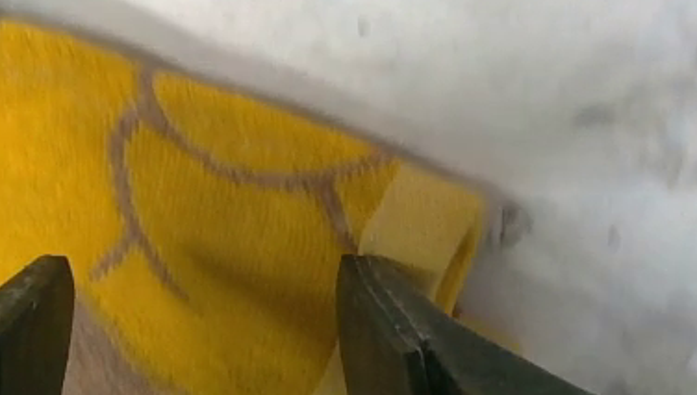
Based on this photo, what's the distance between the spot at pixel <405, 301> and the spot at pixel <605, 149>?
A. 33.6 cm
B. 5.5 cm
C. 10.1 cm
D. 18.4 cm
B
Straight-line distance, the spot at pixel <375, 115> to the spot at pixel <670, 63>?
A. 2.6 cm
B. 10.9 cm
C. 1.2 cm
D. 5.3 cm
D
The spot at pixel <442, 128> is how far from the camera?
A. 9.6 cm
B. 15.8 cm
B
From this vantage point, how far off is the spot at pixel <190, 32>?
A. 17.1 cm
B. 9.4 cm
C. 31.4 cm
D. 57.4 cm
A
Calculate the distance from the spot at pixel <190, 32> to the spot at pixel <190, 338>.
A. 6.7 cm
B. 23.2 cm
C. 12.4 cm
D. 3.6 cm
A
If I'm looking through this camera, how far away is the spot at pixel <670, 63>?
A. 14.3 cm
B. 9.3 cm
A
When you look at this photo, can you tell me which of the two, the spot at pixel <605, 149> or the spot at pixel <405, 301>, is positioned farther away from the camera that took it?
A. the spot at pixel <605, 149>
B. the spot at pixel <405, 301>
A
I'd like the distance from the camera to the spot at pixel <190, 338>.
A. 17.4 cm
B. 11.4 cm
C. 26.4 cm
A
